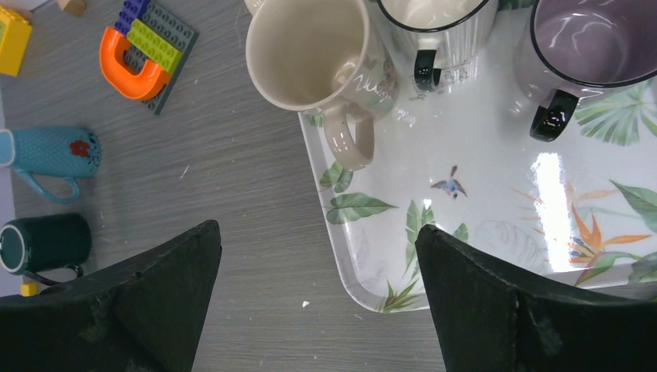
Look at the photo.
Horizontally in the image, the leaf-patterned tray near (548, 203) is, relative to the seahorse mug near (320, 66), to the right.
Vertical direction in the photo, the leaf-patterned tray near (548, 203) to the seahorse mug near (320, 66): up.
